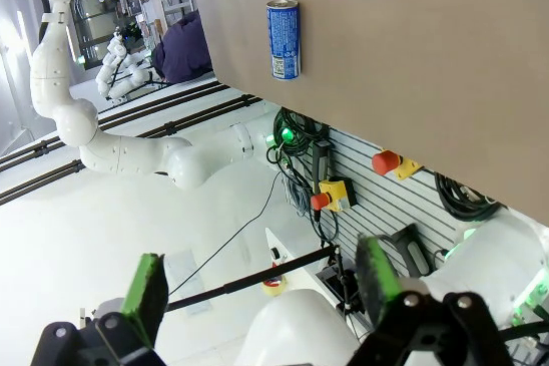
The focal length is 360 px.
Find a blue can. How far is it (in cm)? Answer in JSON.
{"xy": [283, 40], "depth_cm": 58.1}
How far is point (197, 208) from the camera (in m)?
1.805
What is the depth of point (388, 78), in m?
0.435
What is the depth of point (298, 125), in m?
1.002
